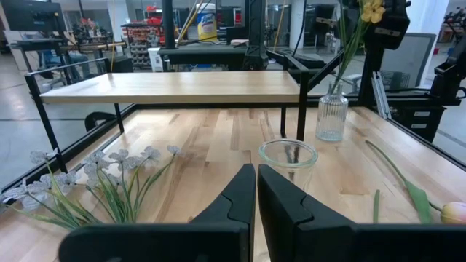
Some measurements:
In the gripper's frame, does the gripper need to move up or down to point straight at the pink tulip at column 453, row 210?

You'd move down.

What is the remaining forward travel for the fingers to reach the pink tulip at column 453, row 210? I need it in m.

About 0.156 m, forward only.

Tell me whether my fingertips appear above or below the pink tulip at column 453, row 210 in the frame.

The fingertips appear above the pink tulip at column 453, row 210 in the frame.

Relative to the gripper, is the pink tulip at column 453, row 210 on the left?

Nope.

